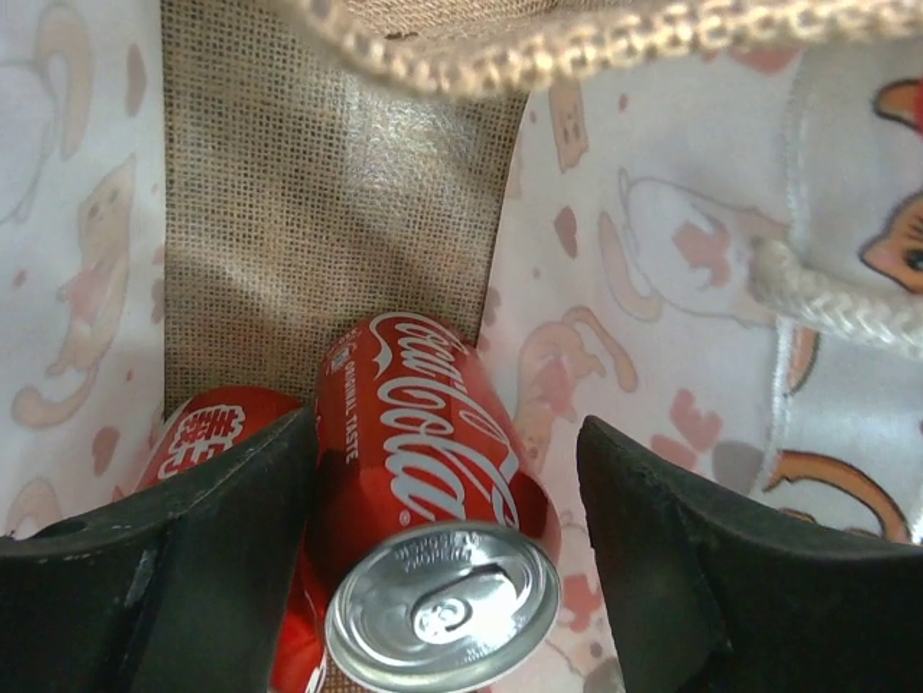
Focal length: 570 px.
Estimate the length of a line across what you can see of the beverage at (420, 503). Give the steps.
True size: about 5.2 cm
Edges: (318, 503), (550, 503)
Apparent size = 550 - 318 = 232 px
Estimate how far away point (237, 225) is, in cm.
18.6
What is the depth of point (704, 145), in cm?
10.2
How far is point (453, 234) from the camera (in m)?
0.20
